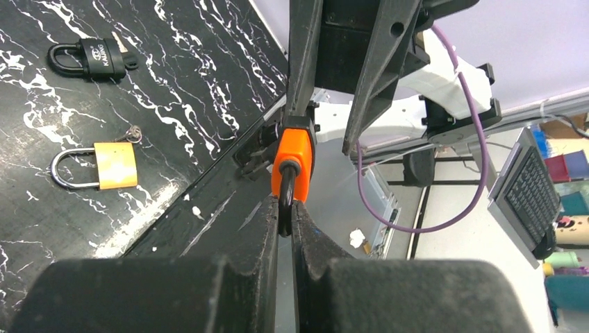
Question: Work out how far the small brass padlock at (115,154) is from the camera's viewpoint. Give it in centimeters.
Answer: 42.4 centimeters.

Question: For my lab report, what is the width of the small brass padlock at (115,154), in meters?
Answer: 0.057 meters.

